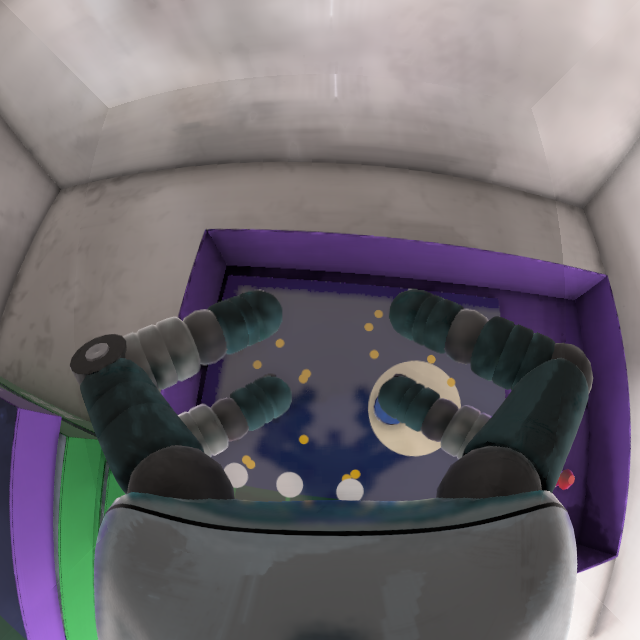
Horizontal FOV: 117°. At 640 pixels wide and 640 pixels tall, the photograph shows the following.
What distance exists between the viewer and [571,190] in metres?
0.287

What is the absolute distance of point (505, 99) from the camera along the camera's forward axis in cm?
21.1

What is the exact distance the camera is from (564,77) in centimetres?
16.3

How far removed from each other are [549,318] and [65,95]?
0.553 meters

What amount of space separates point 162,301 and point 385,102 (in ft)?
0.960

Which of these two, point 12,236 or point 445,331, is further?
point 12,236

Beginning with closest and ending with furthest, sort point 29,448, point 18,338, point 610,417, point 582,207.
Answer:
point 29,448 → point 610,417 → point 18,338 → point 582,207

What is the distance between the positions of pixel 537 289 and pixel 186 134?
0.391m

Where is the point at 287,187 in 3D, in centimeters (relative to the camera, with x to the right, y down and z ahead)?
(-3.6, -14.6, 32.2)

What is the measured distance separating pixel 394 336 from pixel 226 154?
298 millimetres

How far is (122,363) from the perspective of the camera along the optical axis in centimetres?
6.4

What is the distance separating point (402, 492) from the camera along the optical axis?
16.3cm

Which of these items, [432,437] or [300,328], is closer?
[432,437]

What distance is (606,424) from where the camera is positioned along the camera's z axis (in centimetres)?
14.8

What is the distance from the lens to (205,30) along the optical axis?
0.180 m

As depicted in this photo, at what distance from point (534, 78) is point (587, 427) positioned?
1.001 ft

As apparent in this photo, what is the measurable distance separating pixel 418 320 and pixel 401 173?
0.299 m

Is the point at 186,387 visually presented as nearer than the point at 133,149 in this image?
Yes

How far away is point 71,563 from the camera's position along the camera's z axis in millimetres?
117

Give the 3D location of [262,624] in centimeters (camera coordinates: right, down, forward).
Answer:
(-0.6, 2.9, 2.0)

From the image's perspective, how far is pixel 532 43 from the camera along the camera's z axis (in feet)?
0.481

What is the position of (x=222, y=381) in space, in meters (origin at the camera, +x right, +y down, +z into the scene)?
(-0.063, 0.040, 0.193)

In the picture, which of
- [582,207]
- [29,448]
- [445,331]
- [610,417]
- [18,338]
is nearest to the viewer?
[445,331]
